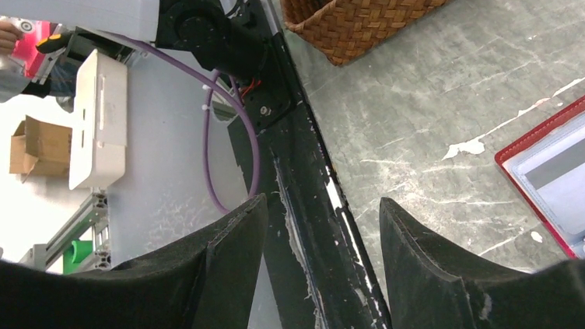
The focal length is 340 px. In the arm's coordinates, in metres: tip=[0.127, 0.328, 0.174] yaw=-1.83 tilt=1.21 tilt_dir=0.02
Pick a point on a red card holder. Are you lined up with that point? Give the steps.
Red card holder: pixel (582, 179)
Where the gripper would land, going straight down: (446, 223)
Error right in the picture ≈ 0.095 m
Error up in the picture ≈ 0.022 m
Picture right, in the arm's axes = (cos(yaw), sin(yaw)) = (cos(-1.83), sin(-1.83)) = (-0.256, -0.967)
Picture up, in the arm's axes = (-sin(yaw), cos(yaw)) = (0.967, -0.256)
Move = error right × picture right + error up × picture up = 0.095 × (-0.256, -0.967) + 0.022 × (0.967, -0.256) = (-0.003, -0.097) m
Target = tip + move = (0.127, 0.328) + (-0.003, -0.097) = (0.124, 0.231) m
Distance to move = √((-0.003)² + (-0.097)²) = 0.097 m
Lined up (within 0.02 m)? 0.097 ≥ 0.02, so no
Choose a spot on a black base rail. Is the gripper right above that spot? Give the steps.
Black base rail: pixel (310, 211)
Where the gripper would land, going straight down: (446, 223)
Error right in the picture ≈ -0.143 m
Error up in the picture ≈ 0.018 m
Picture right, in the arm's axes = (cos(yaw), sin(yaw)) = (cos(-1.83), sin(-1.83)) = (-0.256, -0.967)
Picture up, in the arm's axes = (-sin(yaw), cos(yaw)) = (0.967, -0.256)
Move = error right × picture right + error up × picture up = -0.143 × (-0.256, -0.967) + 0.018 × (0.967, -0.256) = (0.054, 0.134) m
Target = tip + move = (0.127, 0.328) + (0.054, 0.134) = (0.181, 0.462) m
Distance to move = √(0.054² + 0.134²) = 0.144 m
Lined up (within 0.02 m)? 0.144 ≥ 0.02, so no
